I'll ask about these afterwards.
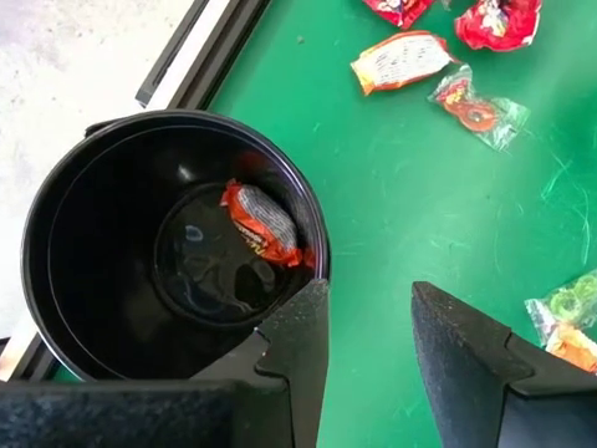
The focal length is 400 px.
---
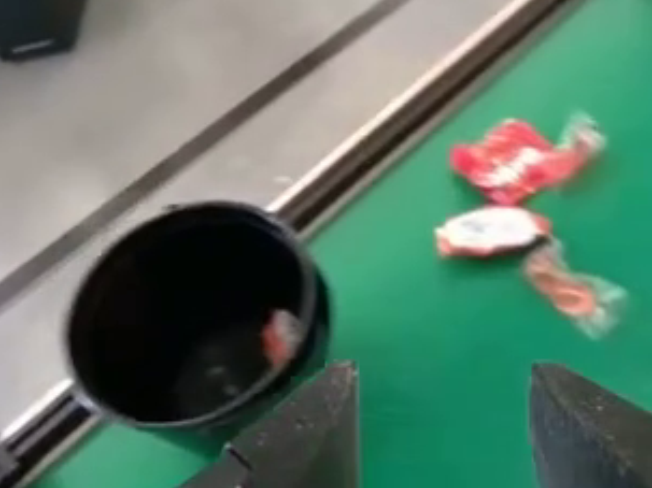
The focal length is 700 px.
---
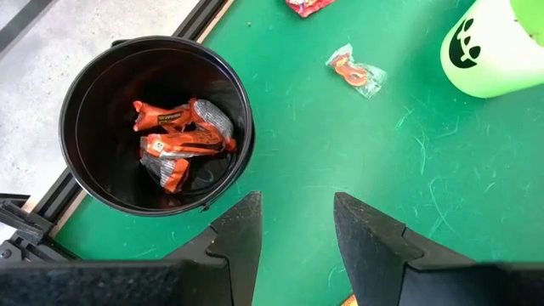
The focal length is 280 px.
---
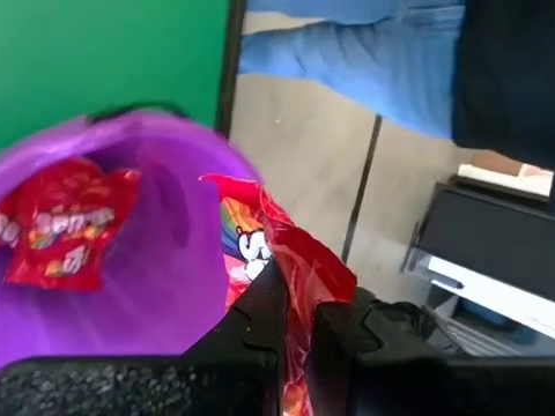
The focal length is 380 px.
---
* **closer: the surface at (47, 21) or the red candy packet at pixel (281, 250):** the red candy packet at pixel (281, 250)
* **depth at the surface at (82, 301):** 24.4 centimetres
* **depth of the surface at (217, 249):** 23.7 centimetres
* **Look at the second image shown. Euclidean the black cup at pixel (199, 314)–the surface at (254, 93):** 156.3 centimetres
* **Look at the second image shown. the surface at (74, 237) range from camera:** 181.5 centimetres
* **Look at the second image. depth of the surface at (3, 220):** 191.9 centimetres
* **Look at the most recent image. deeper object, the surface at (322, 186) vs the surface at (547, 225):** the surface at (547, 225)
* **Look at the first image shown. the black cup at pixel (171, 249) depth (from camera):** 31.5 centimetres
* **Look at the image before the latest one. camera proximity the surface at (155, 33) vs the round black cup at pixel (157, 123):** the round black cup at pixel (157, 123)
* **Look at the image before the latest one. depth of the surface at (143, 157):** 30.3 centimetres
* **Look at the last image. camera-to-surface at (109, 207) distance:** 23.7 centimetres
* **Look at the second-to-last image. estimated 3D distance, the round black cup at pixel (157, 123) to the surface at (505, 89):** 40.1 centimetres
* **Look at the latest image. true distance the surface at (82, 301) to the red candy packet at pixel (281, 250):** 20.5 centimetres
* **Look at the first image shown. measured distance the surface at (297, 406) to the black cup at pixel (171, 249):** 27.0 centimetres
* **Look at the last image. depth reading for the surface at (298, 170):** 168.7 centimetres
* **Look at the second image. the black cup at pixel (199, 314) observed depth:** 49.9 centimetres
